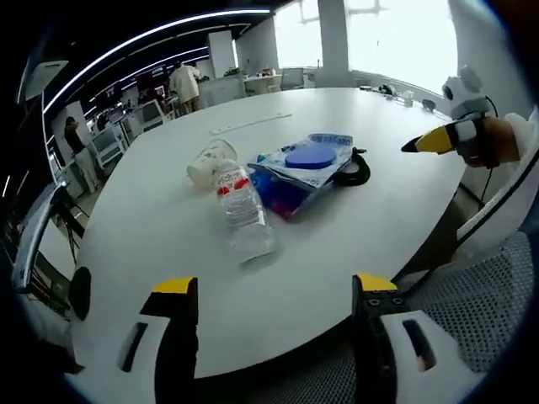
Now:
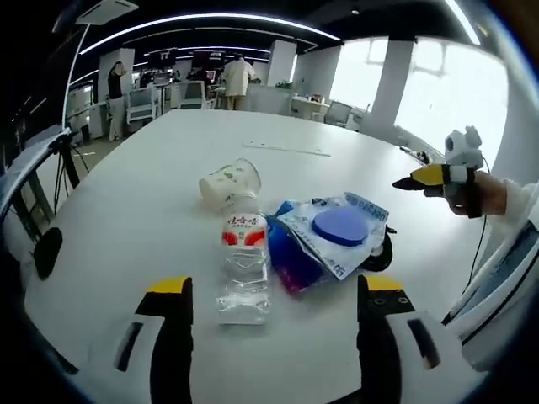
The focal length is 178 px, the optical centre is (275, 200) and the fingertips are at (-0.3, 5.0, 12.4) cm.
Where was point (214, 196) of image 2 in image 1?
[202, 174]
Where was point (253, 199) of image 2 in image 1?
[233, 163]
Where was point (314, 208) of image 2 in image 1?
[284, 153]
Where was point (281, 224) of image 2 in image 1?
[261, 171]
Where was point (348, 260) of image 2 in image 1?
[321, 175]
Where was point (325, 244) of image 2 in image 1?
[300, 171]
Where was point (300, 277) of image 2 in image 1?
[289, 203]
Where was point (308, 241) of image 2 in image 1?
[284, 171]
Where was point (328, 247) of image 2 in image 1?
[303, 172]
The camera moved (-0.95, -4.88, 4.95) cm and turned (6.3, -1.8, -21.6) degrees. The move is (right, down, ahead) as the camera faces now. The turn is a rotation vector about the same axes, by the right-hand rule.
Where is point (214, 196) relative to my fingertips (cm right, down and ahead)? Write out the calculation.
Match in image 1: (202, 174)
Lens distortion: too large to triangulate
Estimated depth ≈ 24.7 cm
Right of the camera ≈ -8.8 cm
Down from the camera ≈ -0.5 cm
Offset = (right, down, depth) - fingertips = (-8.8, -0.5, 24.7) - (-0.3, 5.0, 12.4) = (-8.5, -5.5, 12.3) cm
Is that point where the fingertips would close? no
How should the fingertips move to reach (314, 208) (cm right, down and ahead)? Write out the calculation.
Match in image 1: (284, 153)
Lens distortion: small
Corrected for the turn = (284, 153) rotated by (-6.3, 1.8, 21.6) degrees = (302, 180)
Disparity in y = 180 - 208 = -28 px
Pixels from centre = 180 - 200 = -20 px
Depth = (focal length * move down - pixels from centre * move ahead) / disparity = (178 * (-4.88) - (-20) * 4.95) / (-28) = (-868.64 - (-99)) / (-28) = -769.64 / (-28) = 27.5 cm
Right of the camera ≈ 6.2 cm
Down from the camera ≈ 1.3 cm
Offset = (right, down, depth) - fingertips = (6.2, 1.3, 27.5) - (-0.3, 5.0, 12.4) = (6.5, -3.7, 15.1) cm
Is that point where the fingertips would close? no
